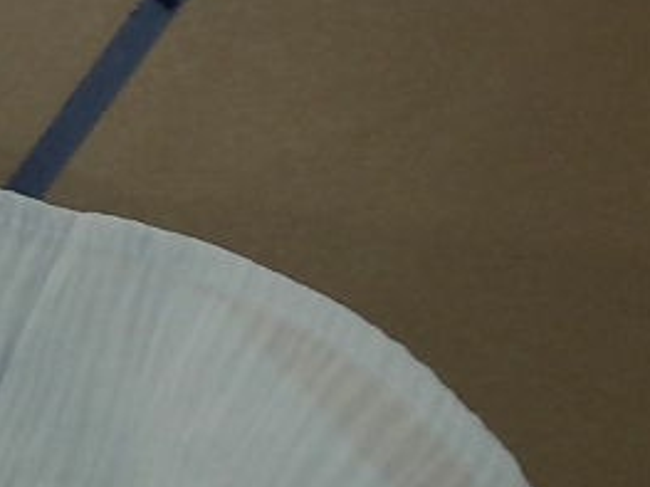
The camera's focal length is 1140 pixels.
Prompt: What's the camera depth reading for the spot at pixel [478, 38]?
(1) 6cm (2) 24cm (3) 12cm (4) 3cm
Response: 2

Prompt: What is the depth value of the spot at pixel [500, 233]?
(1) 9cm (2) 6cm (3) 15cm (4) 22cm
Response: 4

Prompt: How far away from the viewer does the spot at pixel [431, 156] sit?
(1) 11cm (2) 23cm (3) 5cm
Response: 2

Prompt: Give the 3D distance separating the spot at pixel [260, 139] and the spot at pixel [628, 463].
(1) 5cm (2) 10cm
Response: 2

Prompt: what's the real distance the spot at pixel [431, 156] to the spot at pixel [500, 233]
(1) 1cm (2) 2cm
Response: 2

